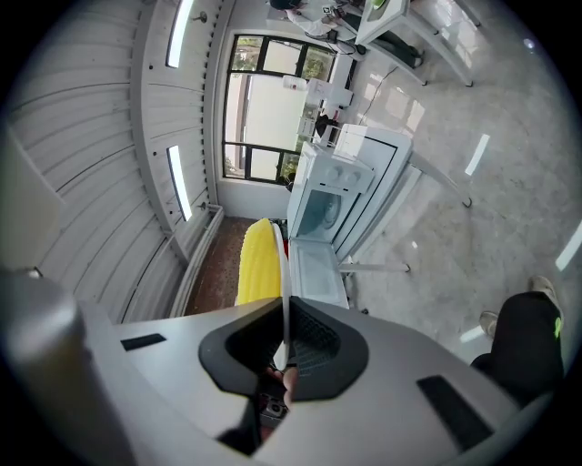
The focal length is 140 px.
[request] Need depth of the point at [219, 235] from the camera.
[reply] 344cm
[request] quick q: the point at [175, 312] under 400cm from the cam?
[reply] yes
[request] Along the viewing direction, how far away is the point at [232, 210]?
[reply] 390cm
[request] For the point at [376, 212] and the point at [266, 204], whose distance to the camera is larger?
[reply] the point at [266, 204]
[request] The point at [211, 278] is how far from the camera?
[reply] 258cm
[request] What's the 3D distance the point at [211, 278] to the point at [376, 212]?
[reply] 309cm
[request] What's the 3D distance the point at [175, 312] to the point at [219, 235]?
[reply] 217cm
